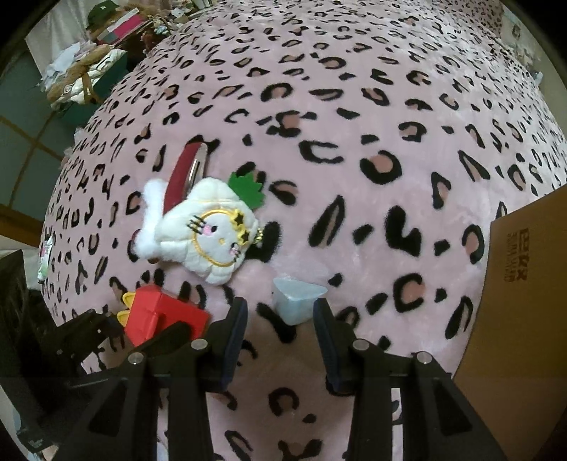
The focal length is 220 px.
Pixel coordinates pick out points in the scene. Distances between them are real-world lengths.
How far off is pixel (x=435, y=333) from pixel (x=130, y=187)? Tell me briefly. Answer: About 12.9 in.
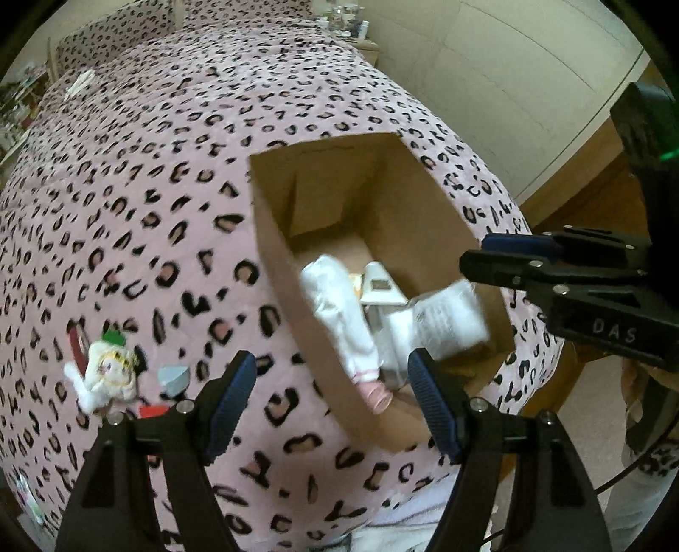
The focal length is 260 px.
How far off is pixel (x=147, y=123) from pixel (x=166, y=114)? Tell me briefly. Answer: About 1.9 in.
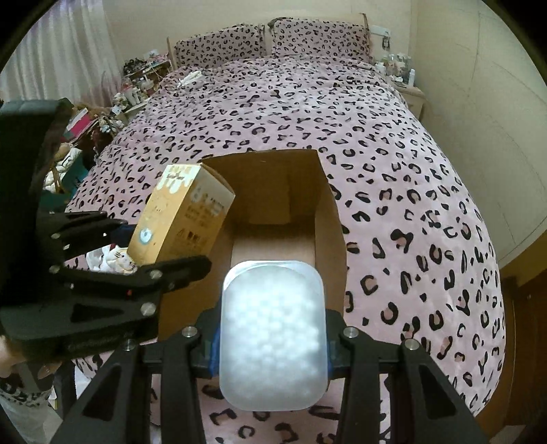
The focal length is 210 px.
How far off is pixel (x=236, y=121) from pixel (x=229, y=310)? Tell me briefly. Answer: About 23.5 in.
